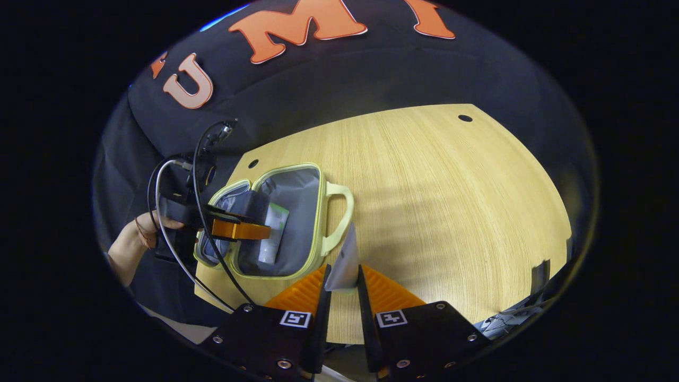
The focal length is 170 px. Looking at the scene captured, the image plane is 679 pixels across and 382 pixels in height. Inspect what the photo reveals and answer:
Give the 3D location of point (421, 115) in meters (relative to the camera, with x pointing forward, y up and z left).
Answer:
(0.527, 0.345, -0.310)

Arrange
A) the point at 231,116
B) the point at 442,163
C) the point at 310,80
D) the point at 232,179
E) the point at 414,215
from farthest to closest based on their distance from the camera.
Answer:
the point at 232,179 > the point at 231,116 > the point at 310,80 > the point at 442,163 > the point at 414,215

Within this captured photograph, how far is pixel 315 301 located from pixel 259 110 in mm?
696

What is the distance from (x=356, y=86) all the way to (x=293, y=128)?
1.053 ft

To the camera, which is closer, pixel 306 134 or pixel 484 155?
pixel 484 155

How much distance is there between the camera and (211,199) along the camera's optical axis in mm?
468

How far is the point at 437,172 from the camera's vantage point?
1.222 ft

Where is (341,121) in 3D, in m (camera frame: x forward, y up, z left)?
(0.645, 0.349, -0.006)

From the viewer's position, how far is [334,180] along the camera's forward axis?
18.04 inches

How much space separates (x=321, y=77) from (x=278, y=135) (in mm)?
343

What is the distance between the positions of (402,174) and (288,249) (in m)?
0.34

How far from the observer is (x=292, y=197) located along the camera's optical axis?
454 millimetres

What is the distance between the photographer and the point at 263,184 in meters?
0.47

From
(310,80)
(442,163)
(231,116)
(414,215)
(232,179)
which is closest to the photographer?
(414,215)

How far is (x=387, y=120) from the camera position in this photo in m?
0.56

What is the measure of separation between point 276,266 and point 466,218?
42.8cm

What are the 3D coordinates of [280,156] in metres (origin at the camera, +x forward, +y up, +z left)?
(0.625, 0.173, 0.229)

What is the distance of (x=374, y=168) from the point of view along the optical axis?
44.1 centimetres

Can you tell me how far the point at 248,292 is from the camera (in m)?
0.31

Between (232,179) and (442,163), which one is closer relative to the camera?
(442,163)

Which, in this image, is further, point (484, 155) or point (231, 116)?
point (231, 116)

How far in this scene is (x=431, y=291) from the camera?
8.93 inches

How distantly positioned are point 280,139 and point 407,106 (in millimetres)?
568
